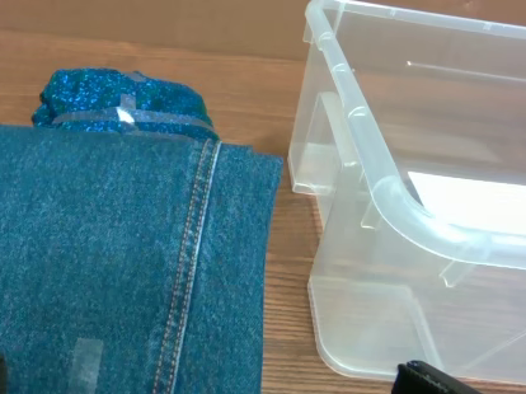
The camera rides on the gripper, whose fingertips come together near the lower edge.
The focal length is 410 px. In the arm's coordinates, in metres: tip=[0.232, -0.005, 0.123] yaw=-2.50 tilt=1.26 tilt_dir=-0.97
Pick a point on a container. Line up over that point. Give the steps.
Container: at (483, 244)
Going straight down, the gripper lands: below the image
Error right in the image ≈ 0.101 m
Error up in the image ≈ 0.055 m
Image right, in the arm's axes = (cos(yaw), sin(yaw)) = (cos(-2.50), sin(-2.50)) = (-0.801, -0.598)
Image up, in the arm's axes = (-sin(yaw), cos(yaw)) = (0.598, -0.801)
Move = error right · image right + error up · image up = 0.101 · (-0.801, -0.598) + 0.055 · (0.598, -0.801) = (-0.048, -0.104) m
Target = tip + move = (0.232, -0.005) + (-0.048, -0.104) = (0.184, -0.109) m
Distance to move = √((-0.048)² + (-0.104)²) = 0.115 m
Lined up to begin with (within 0.02 m)? 0.115 ≥ 0.02, so no
